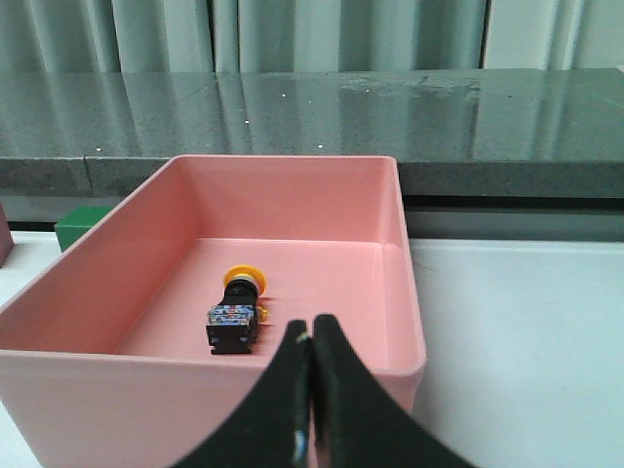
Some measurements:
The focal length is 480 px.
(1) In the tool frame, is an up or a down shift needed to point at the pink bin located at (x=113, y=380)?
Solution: Down
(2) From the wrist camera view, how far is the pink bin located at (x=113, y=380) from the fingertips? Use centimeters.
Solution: Approximately 16 centimetres
